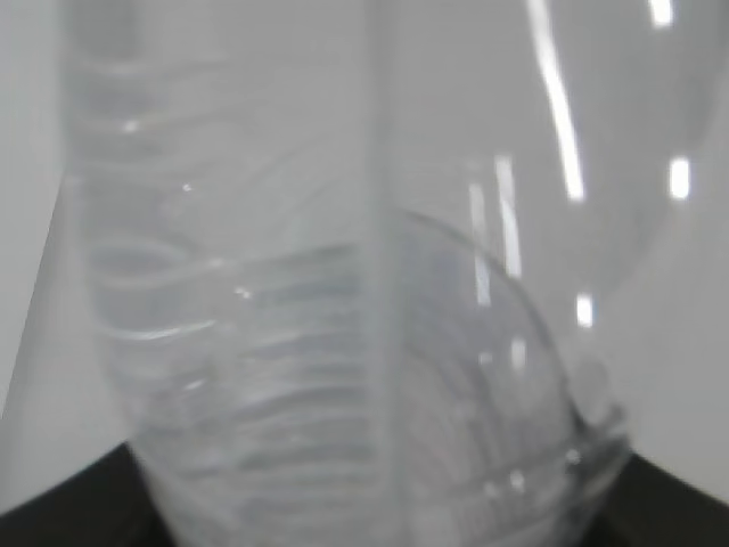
the point at 27,22 depth (from camera)	51.9 cm
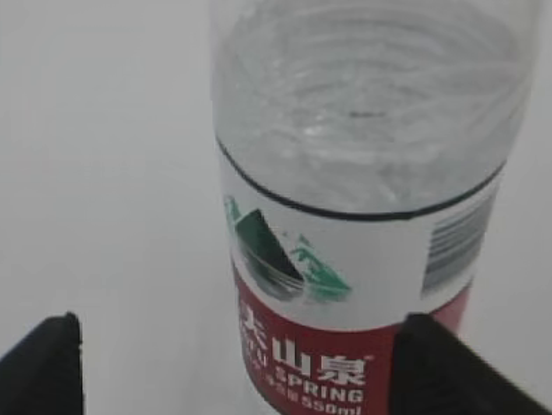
the point at 447,308 depth (from camera)	16.2 cm
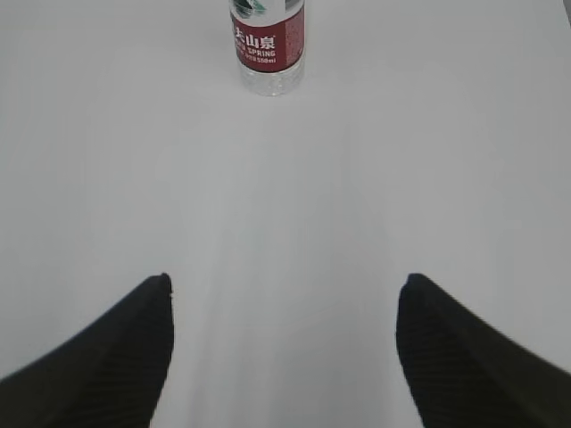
the point at 291,246 depth (from camera)	34.8 cm
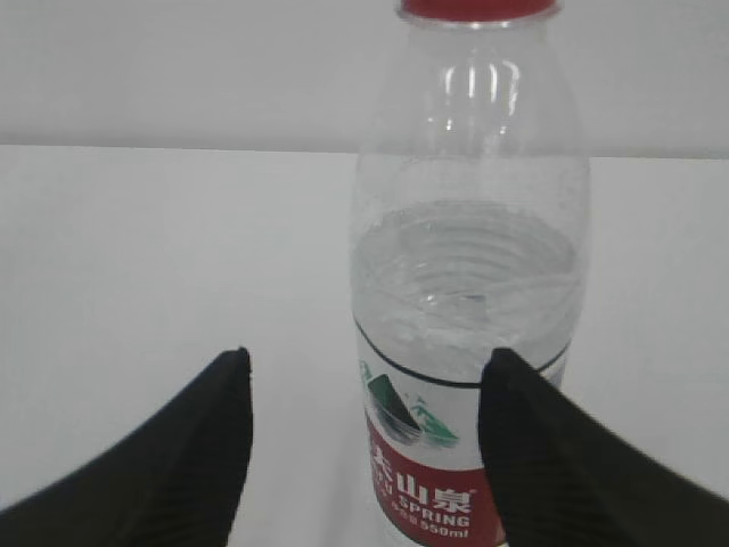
the point at 277,503 depth (from camera)	24.7 cm
